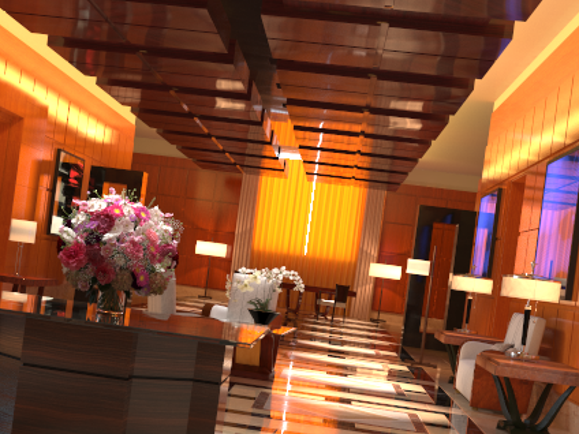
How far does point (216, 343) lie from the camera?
5391 mm

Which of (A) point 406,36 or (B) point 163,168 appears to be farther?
(B) point 163,168

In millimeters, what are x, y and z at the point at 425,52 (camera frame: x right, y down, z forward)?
(1265, -1549, 11674)

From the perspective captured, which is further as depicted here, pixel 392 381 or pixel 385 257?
pixel 385 257

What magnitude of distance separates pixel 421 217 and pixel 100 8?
11.1m

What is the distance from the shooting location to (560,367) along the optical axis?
9601 mm

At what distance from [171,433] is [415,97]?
9253mm

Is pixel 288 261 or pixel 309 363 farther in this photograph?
pixel 288 261

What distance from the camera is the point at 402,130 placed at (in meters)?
17.8

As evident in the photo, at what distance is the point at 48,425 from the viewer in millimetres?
5543

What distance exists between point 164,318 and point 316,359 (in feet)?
29.6

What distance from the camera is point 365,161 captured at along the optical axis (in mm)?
23246

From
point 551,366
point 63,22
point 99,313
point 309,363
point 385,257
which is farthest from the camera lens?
point 385,257

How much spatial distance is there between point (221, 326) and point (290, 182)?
88.1 feet

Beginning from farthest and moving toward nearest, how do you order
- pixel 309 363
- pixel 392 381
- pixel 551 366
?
pixel 309 363
pixel 392 381
pixel 551 366

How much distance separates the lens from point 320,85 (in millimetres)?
14421

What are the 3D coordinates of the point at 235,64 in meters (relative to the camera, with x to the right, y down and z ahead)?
(-0.62, -1.74, 13.90)

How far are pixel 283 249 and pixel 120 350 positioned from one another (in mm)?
27572

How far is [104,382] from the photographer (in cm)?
554

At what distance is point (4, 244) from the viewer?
16924 mm

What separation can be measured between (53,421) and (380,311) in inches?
1095

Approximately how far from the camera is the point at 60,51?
1404 centimetres

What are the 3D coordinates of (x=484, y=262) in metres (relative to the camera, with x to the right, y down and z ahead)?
(2.76, 0.66, 17.76)
